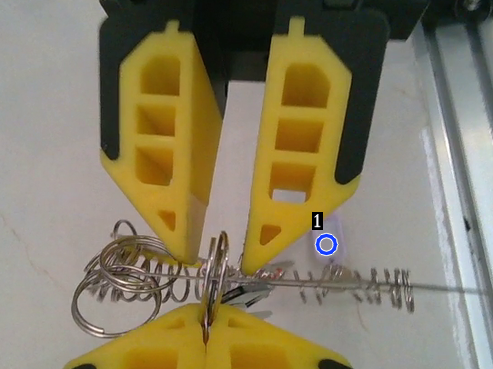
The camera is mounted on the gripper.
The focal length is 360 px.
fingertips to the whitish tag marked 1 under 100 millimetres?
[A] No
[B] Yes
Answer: A
